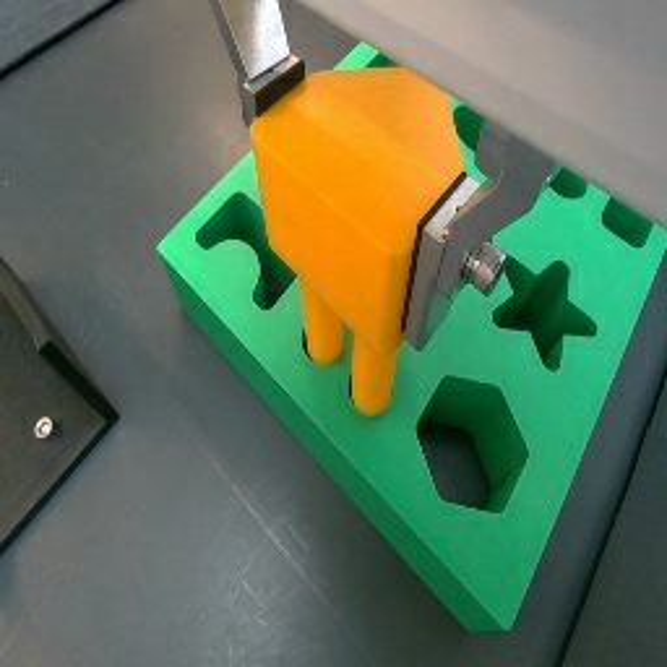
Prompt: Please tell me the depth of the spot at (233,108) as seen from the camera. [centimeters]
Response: 34.7cm

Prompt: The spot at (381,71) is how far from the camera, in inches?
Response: 5.7in

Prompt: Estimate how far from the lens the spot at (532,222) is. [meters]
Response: 0.239m

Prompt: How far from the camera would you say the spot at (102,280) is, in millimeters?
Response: 280mm

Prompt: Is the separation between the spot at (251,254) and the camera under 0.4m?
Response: yes

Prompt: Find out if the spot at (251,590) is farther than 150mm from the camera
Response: yes

